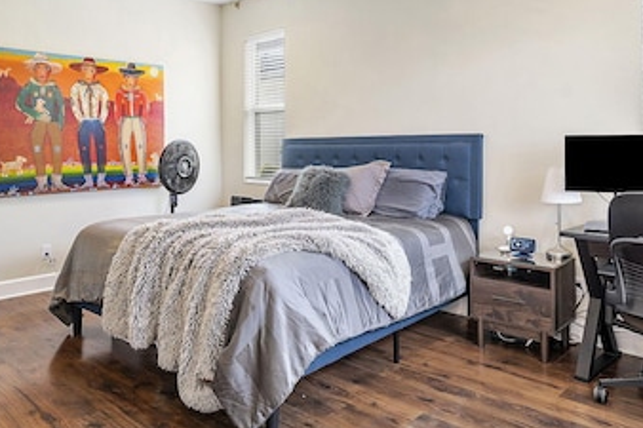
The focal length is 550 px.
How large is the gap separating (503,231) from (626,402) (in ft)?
4.23

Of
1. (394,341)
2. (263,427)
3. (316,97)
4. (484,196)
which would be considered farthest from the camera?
(316,97)

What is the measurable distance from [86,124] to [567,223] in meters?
3.84

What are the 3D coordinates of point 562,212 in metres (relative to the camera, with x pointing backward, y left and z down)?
(-3.45, -1.48, -0.03)

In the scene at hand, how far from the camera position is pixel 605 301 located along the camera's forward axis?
2.63 metres

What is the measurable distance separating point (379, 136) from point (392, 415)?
2314mm

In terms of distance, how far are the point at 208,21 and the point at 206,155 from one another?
139 centimetres

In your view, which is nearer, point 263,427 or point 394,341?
point 263,427

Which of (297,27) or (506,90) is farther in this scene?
(297,27)

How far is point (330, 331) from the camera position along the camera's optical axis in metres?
2.50

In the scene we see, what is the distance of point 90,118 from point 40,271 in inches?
52.5

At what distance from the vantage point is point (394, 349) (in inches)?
126

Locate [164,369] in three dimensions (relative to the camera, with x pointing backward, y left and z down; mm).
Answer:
(-2775, 761, 736)

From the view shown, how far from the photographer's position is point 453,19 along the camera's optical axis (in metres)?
3.78

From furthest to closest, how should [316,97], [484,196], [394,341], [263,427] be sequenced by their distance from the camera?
[316,97] > [484,196] > [394,341] > [263,427]

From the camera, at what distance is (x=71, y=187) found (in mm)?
4661

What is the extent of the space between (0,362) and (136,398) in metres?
0.99

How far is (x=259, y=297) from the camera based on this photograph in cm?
230

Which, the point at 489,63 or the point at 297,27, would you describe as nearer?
the point at 489,63

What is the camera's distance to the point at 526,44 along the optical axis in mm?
3451

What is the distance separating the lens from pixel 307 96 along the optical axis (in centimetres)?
490

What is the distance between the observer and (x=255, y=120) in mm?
5559

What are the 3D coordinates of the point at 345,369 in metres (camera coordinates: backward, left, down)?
(-3.10, -0.12, 0.82)
